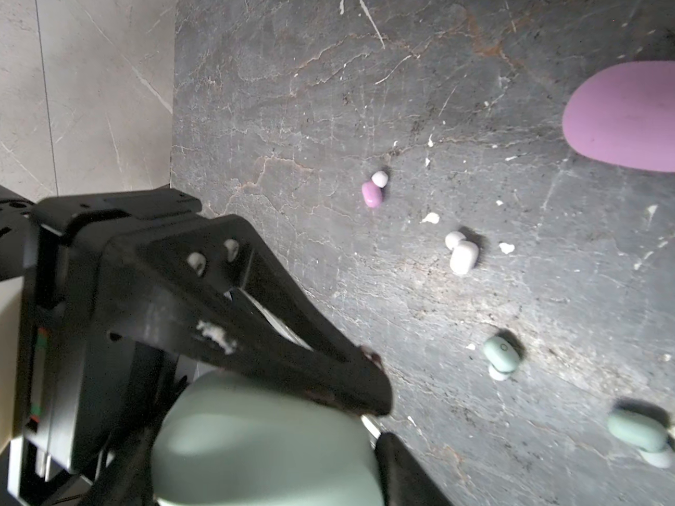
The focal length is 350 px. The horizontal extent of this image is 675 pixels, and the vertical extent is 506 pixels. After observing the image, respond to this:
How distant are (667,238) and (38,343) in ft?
0.881

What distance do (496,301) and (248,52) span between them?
1.137 feet

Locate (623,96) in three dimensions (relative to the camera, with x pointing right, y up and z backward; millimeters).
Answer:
(122, 65, -184)

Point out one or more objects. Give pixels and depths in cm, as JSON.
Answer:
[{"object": "shut charging case", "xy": [262, 465], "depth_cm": 8.0}]

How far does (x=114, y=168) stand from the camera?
1.942ft

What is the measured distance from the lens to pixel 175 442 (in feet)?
0.258

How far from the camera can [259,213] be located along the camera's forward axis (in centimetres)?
42.4

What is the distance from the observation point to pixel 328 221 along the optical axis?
350mm

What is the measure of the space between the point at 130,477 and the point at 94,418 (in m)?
0.034

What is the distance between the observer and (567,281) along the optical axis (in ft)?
0.765

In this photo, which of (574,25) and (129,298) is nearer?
(129,298)

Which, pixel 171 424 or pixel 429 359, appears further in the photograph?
pixel 429 359

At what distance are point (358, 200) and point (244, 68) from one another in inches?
8.65

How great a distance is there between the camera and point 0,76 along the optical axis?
16.50 inches

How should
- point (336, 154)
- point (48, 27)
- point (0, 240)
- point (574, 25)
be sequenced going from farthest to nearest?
point (48, 27), point (336, 154), point (574, 25), point (0, 240)

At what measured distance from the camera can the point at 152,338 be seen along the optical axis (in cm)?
8.2

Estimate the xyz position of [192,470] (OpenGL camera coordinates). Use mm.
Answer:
(-35, -49, -79)

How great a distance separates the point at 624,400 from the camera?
0.227 metres
